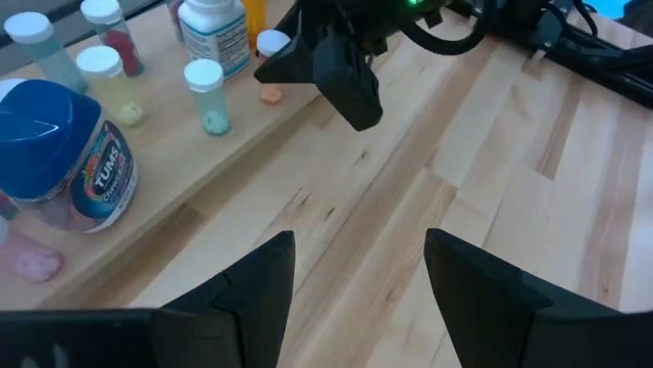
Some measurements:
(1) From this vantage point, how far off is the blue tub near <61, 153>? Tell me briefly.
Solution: Estimated at 17.1 centimetres.
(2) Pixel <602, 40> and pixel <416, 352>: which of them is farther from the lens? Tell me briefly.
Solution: Pixel <602, 40>, I'd say.
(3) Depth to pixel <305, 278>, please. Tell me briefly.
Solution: Roughly 28.2 centimetres from the viewpoint.
